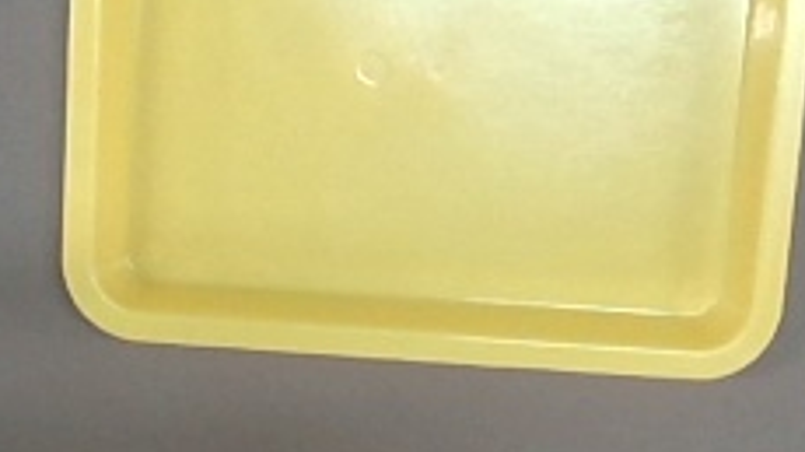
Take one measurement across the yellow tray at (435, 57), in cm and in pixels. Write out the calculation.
Real span ≈ 33.3 cm
Edge pixels: (70, 40), (803, 91)
Apparent span = √((803 - 70)² + (91 - 40)²) = 735 px
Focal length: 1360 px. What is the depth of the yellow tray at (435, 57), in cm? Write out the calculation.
Depth = focal length × real span / apparent span = 1360 × 33.3 / 735 = 61.6 cm
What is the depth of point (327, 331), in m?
0.632
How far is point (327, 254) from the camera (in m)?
0.654
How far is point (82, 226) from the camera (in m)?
0.629
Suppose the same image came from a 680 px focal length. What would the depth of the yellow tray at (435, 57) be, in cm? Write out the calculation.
Depth = focal length × real span / apparent span = 680 × 33.3 / 735 = 30.8 cm
